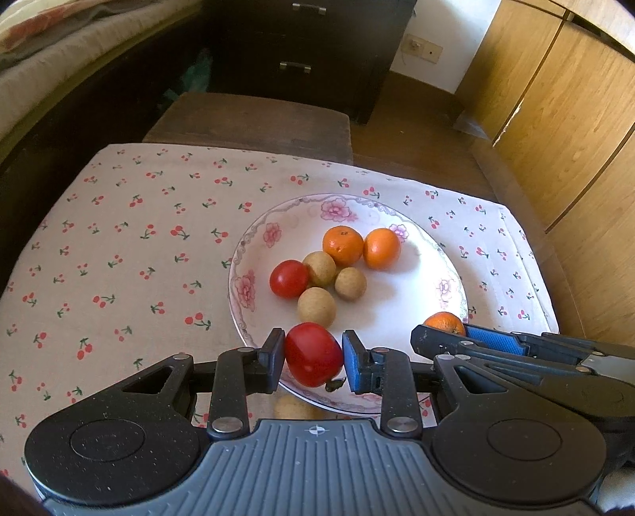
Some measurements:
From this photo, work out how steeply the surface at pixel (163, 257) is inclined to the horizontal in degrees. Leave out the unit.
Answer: 0
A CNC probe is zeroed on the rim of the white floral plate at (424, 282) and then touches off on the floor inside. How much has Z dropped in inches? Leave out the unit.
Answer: 1
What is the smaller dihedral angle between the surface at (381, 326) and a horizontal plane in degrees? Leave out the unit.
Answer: 1
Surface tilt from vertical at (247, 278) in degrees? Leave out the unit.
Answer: 42
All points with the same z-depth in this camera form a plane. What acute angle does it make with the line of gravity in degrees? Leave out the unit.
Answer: 52
